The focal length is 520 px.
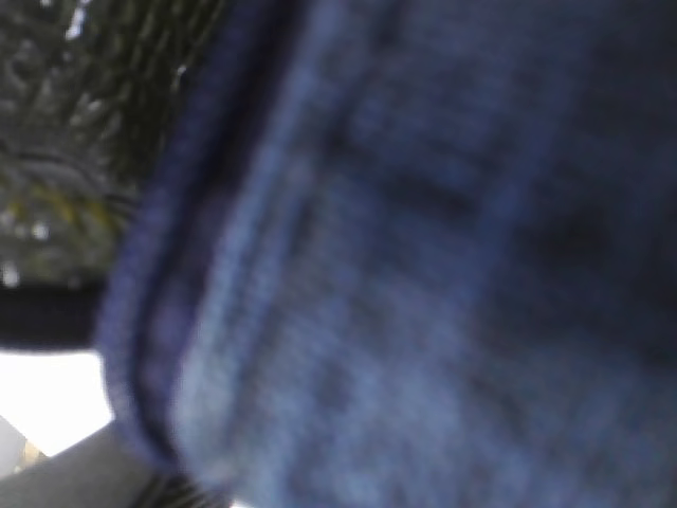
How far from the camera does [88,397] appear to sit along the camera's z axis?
240 mm

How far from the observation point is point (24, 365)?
0.263 m

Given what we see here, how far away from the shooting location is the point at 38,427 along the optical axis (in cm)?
24.9

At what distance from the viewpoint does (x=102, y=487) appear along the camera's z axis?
0.191 ft

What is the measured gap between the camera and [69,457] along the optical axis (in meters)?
0.065
